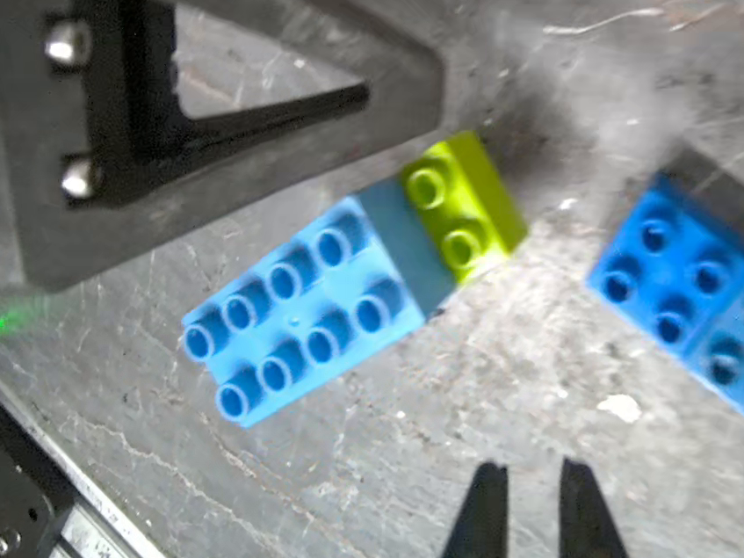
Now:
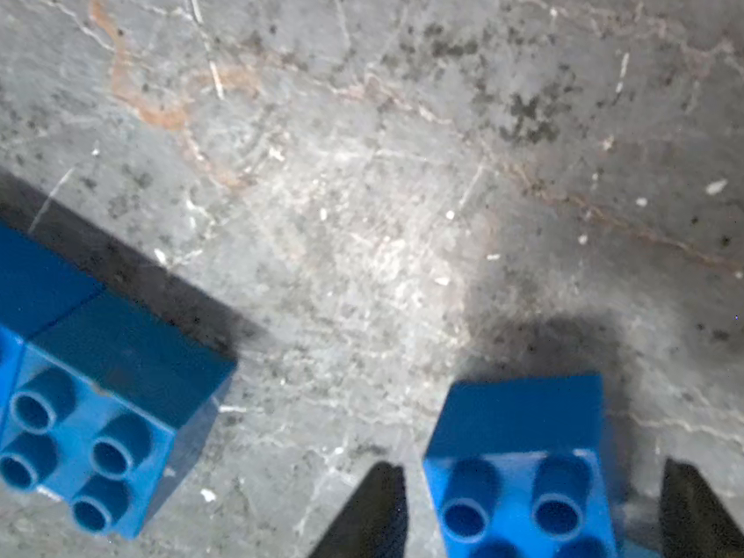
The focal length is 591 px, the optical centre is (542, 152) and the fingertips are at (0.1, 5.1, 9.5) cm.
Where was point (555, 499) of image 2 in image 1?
out of view
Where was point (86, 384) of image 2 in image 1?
out of view
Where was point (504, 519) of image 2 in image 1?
out of view
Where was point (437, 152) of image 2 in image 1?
out of view
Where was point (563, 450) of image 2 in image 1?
out of view
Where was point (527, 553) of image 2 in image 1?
out of view
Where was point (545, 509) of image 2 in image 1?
out of view
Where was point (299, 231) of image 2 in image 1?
out of view
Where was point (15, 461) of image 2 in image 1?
[723, 364]
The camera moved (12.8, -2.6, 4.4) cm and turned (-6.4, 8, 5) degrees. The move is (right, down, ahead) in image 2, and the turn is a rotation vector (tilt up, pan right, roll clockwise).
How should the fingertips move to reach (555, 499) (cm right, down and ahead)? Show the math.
Match in image 1: out of view, so can't triangulate
Depth by eye ≈ 9.6 cm
Right of the camera ≈ 0.2 cm
Down from the camera ≈ 5.3 cm
Offset = (right, down, depth) − fingertips = (0.2, 5.3, 9.6) − (0.1, 5.1, 9.5) = (0.1, 0.2, 0.1) cm
Between the fingers? yes
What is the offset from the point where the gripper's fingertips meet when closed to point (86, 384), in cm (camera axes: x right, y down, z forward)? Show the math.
Match in image 1: out of view, so can't triangulate
Depth by eye ≈ 10.9 cm
Right of the camera ≈ -8.4 cm
Down from the camera ≈ 4.0 cm
Offset = (right, down, depth) − fingertips = (-8.4, 4.0, 10.9) − (0.1, 5.1, 9.5) = (-8.5, -1.1, 1.4) cm
Between the fingers? no
